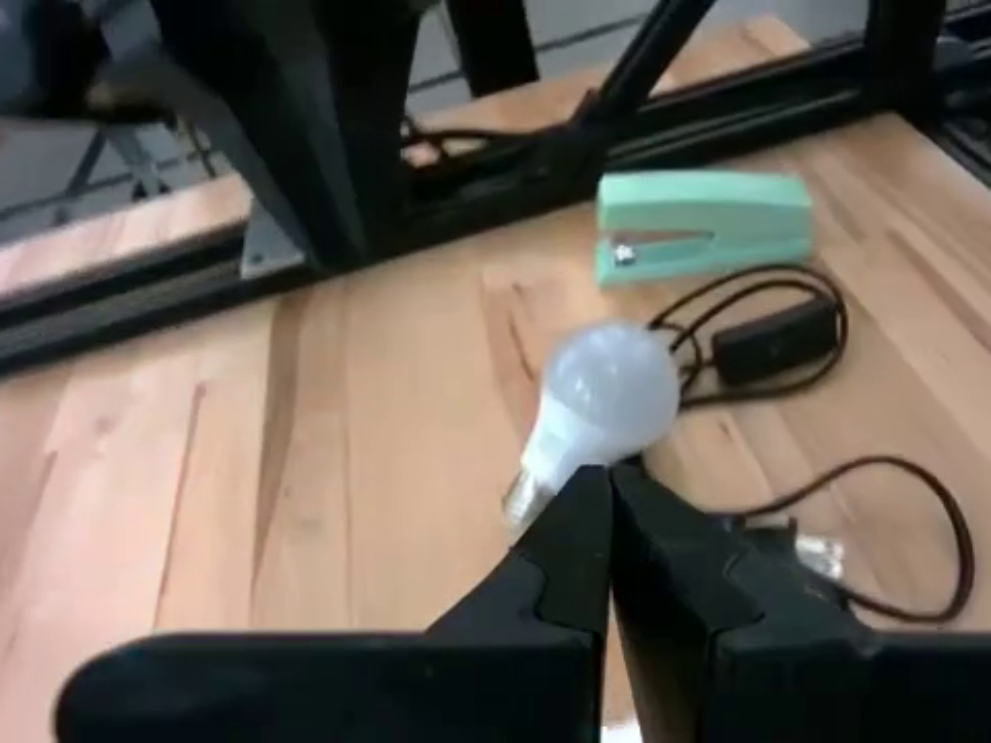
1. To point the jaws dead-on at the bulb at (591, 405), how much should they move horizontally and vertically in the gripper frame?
right 0.7 centimetres; down 4.4 centimetres
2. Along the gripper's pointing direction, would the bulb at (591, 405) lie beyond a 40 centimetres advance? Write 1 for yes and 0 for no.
0
